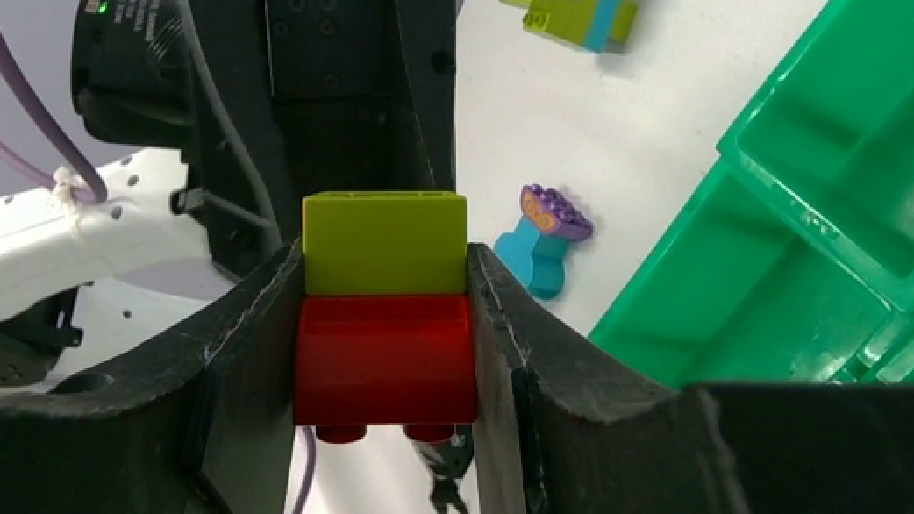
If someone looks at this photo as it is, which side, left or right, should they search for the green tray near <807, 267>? right
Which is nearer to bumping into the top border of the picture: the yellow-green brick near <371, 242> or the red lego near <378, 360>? the yellow-green brick
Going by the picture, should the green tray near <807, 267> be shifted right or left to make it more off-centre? right
